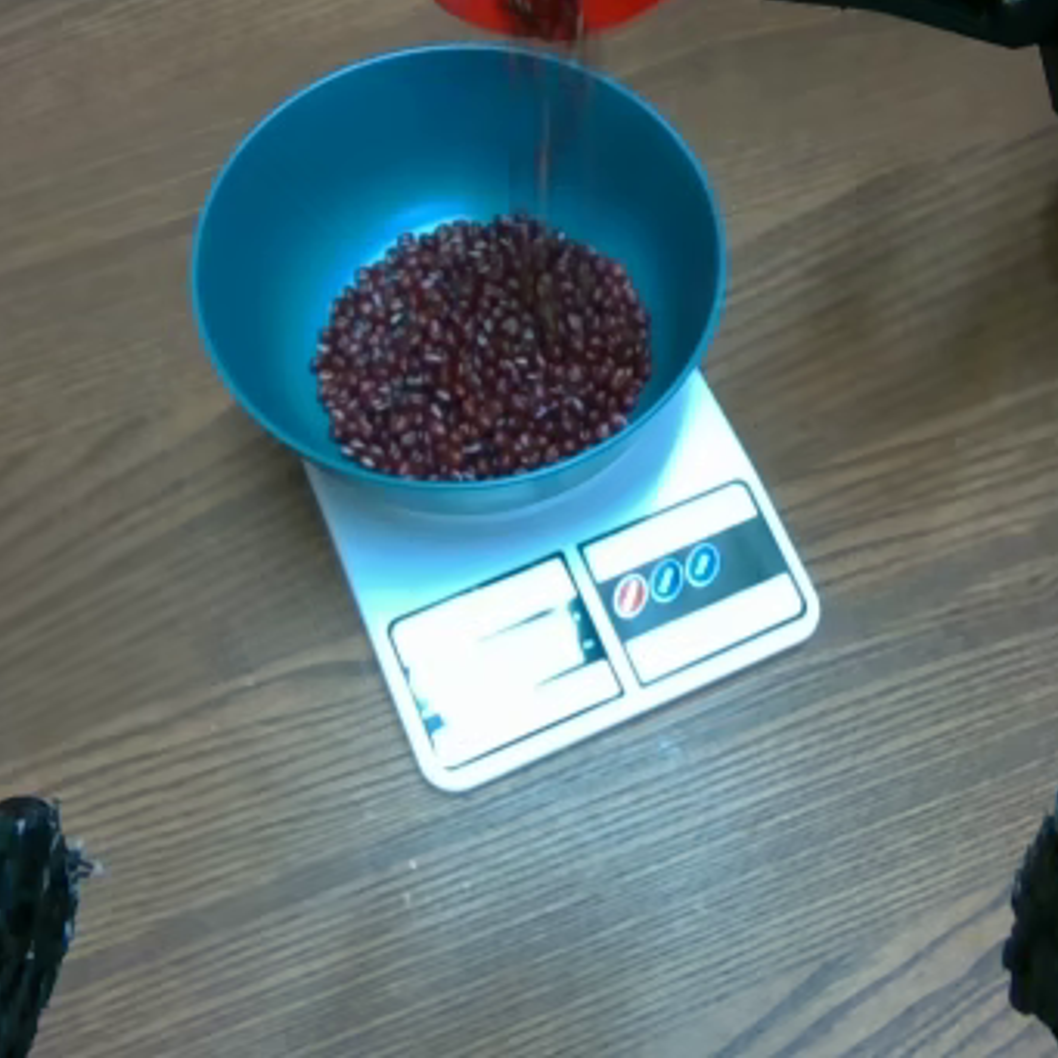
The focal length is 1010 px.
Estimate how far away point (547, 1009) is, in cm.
32.4
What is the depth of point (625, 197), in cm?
36.6
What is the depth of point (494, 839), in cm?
34.4
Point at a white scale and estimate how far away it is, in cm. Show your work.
Location: (563, 609)
Edge pixels: (370, 637), (759, 481)
Size in the image = sqrt((759 - 370)^2 + (637 - 481)^2) = 419 px
Real size ≈ 15.1 cm
Depth = focal length * real size / size in the image = 1010 * 15.1 / 419 = 36.4 cm
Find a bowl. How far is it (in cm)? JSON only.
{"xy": [389, 153], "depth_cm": 36.8}
